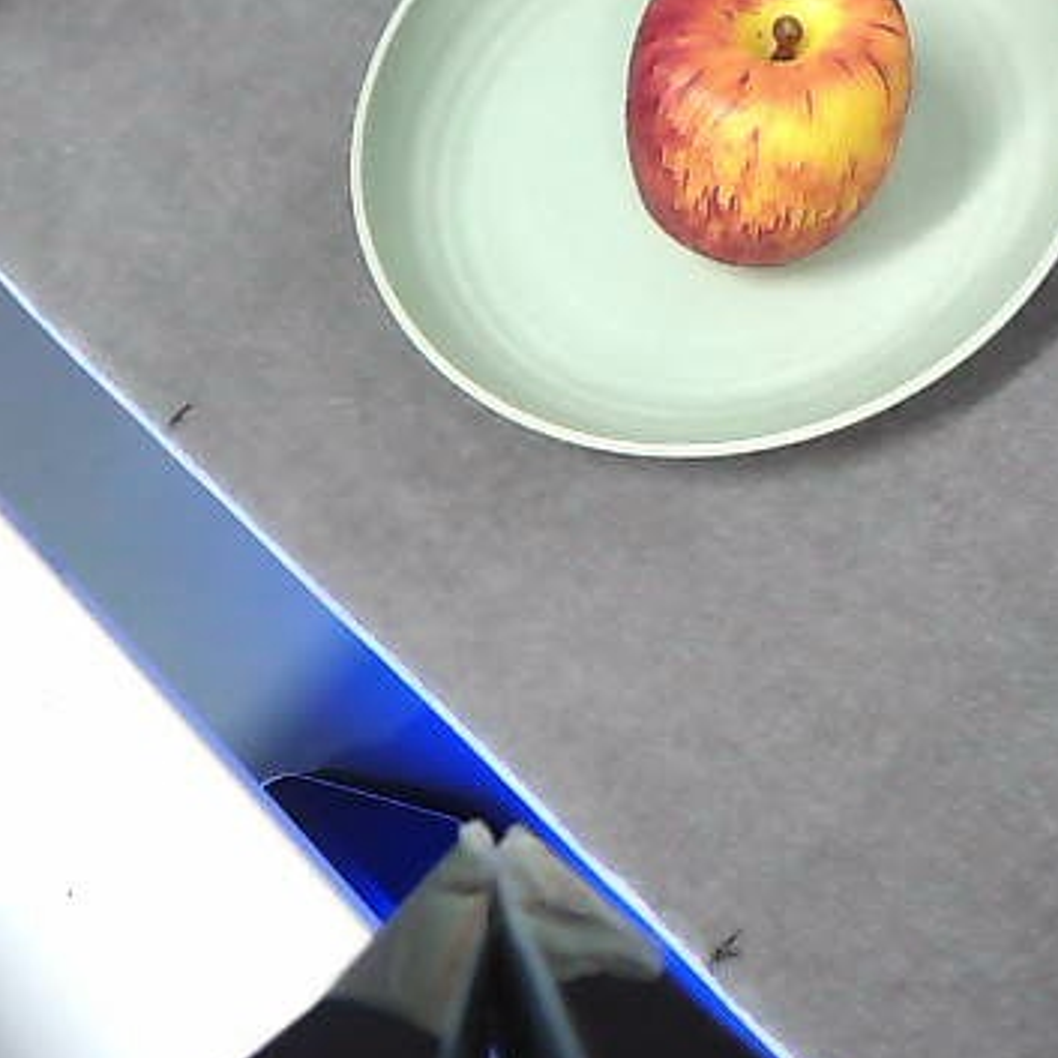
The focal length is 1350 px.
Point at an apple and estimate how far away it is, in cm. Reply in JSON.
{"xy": [768, 79], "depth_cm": 31.2}
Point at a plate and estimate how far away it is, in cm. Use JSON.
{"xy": [523, 265], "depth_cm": 38.9}
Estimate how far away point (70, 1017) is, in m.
0.354
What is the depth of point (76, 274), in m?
0.424
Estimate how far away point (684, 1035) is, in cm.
9.2
